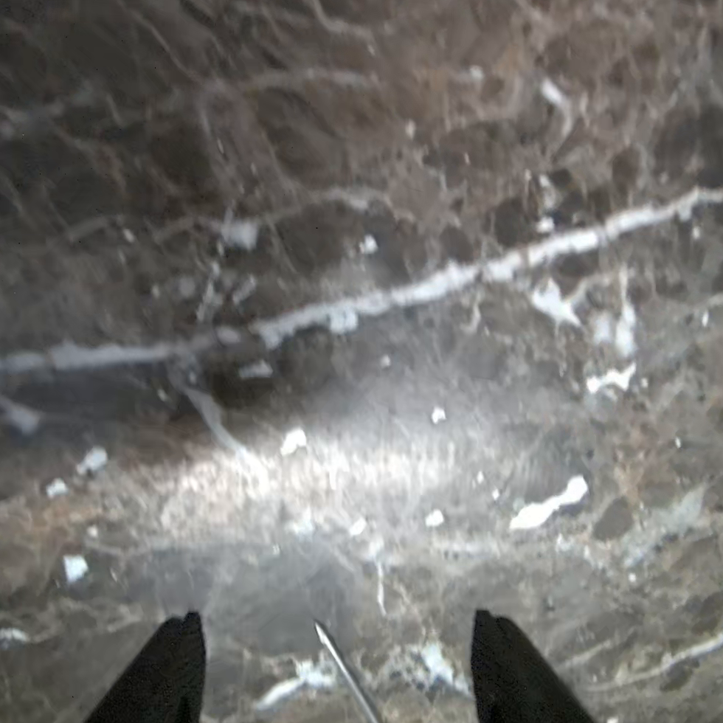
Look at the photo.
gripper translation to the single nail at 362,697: Right: 0.8 centimetres, then down: 8.9 centimetres, then forward: 4.3 centimetres.
